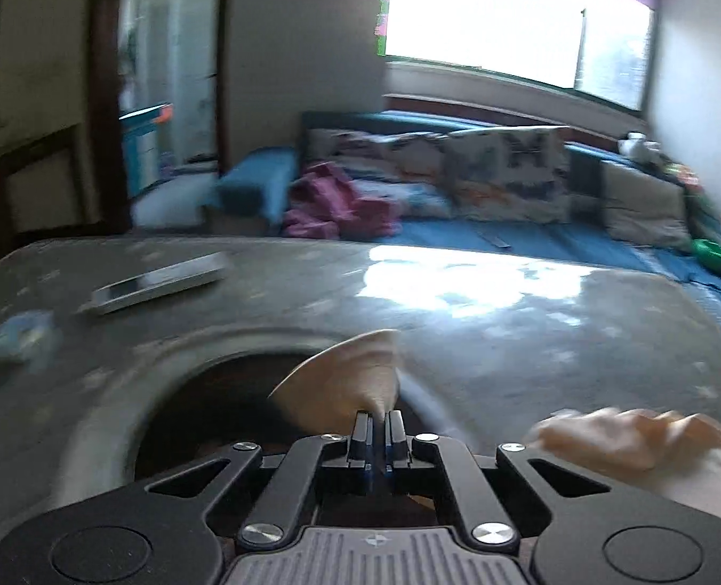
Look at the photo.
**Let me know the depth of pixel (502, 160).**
That's 1.65 m.

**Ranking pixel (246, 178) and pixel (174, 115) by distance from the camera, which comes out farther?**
Pixel (174, 115) is further.

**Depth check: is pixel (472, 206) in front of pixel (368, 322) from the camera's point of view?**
no

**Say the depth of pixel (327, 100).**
Around 1.72 m.

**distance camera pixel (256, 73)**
Its depth is about 1.63 m.

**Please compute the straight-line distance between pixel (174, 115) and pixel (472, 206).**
3.14 m or so.

